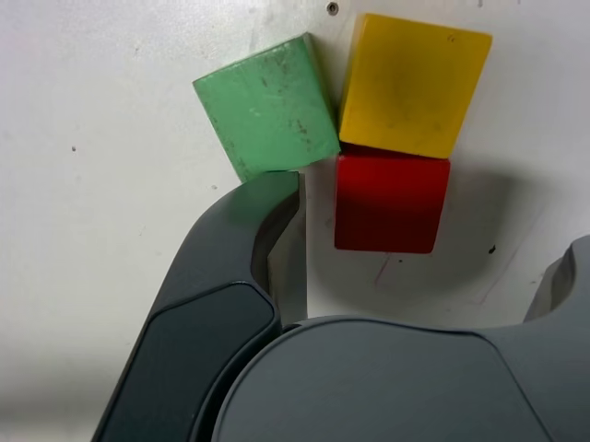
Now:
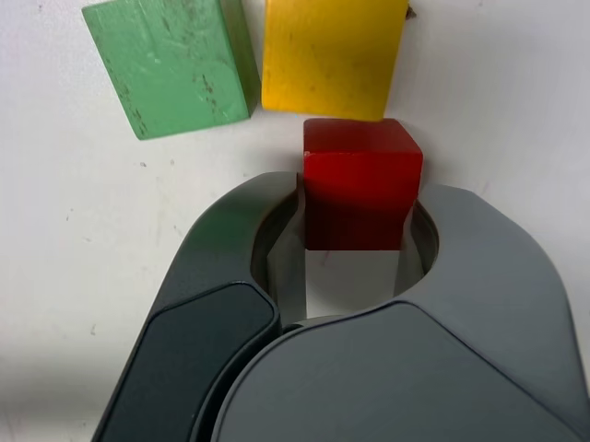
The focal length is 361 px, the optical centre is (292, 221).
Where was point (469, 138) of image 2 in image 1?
[531, 164]
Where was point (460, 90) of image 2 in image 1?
[524, 119]
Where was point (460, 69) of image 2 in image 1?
[526, 100]
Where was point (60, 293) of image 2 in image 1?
[129, 302]
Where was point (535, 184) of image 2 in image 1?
out of view
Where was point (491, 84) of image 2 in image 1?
[556, 113]
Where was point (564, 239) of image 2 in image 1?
out of view
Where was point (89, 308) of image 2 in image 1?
hidden
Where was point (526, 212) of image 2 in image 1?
hidden
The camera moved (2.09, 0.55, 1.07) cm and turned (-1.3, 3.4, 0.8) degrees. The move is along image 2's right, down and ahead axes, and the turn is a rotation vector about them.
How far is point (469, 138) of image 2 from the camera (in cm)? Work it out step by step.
In image 1: (531, 164)
Lens distortion: small
Without the rotation = (531, 164) rotated by (1.3, -3.4, -0.8) degrees = (501, 155)
Disparity in x = 501 - 469 = 32 px
Pixels from centre = 501 - 292 = 209 px
Depth = (focal length × move right - pixels from centre × move ahead) / disparity = (361 × 2.09 - 209 × 1.07) / 32 = (754.49 - 223.63) / 32 = 530.86 / 32 = 16.6 cm
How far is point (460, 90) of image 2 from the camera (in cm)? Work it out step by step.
In image 1: (524, 119)
Lens distortion: small
Without the rotation = (524, 119) rotated by (1.3, -3.4, -0.8) degrees = (495, 111)
Disparity in x = 495 - 460 = 35 px
Pixels from centre = 495 - 292 = 203 px
Depth = (focal length × move right - pixels from centre × move ahead) / disparity = (361 × 2.09 - 203 × 1.07) / 35 = (754.49 - 217.21) / 35 = 537.28 / 35 = 15.4 cm
